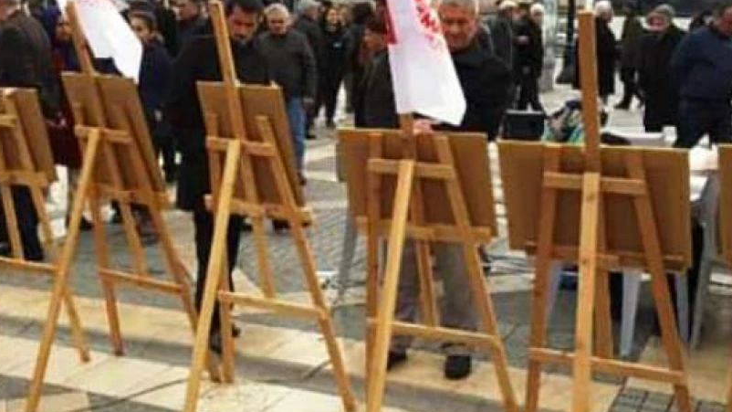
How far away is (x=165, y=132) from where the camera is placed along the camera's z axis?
29.5 feet

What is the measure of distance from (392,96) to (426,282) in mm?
1038

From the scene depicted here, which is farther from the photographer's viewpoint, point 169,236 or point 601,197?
point 169,236

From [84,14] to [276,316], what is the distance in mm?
2044

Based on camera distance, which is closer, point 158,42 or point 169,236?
point 169,236

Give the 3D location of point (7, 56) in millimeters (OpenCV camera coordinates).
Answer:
(-2201, -920, 7615)

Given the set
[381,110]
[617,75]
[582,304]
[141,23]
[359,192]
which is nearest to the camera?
[582,304]

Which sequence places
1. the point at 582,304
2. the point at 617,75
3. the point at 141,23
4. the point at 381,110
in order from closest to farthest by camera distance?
the point at 582,304, the point at 381,110, the point at 141,23, the point at 617,75

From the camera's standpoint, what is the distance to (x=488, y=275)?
760 centimetres

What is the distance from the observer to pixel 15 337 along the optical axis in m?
6.40

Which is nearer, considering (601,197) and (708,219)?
(601,197)

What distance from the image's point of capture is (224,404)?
5.31 meters

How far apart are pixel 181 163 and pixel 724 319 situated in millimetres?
2979

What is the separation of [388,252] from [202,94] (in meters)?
1.28

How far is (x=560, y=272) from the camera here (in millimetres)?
6460

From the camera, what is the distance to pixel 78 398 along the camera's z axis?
17.8 feet

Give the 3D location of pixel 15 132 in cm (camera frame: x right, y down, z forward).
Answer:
(-162, -34, 575)

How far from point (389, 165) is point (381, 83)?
1.34 meters

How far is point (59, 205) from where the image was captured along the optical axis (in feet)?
33.3

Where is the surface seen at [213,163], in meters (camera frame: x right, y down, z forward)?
(-0.63, -0.17, 5.11)

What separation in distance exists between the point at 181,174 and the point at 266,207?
1024mm

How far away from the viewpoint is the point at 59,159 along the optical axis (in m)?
8.17

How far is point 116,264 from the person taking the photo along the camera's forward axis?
26.5ft
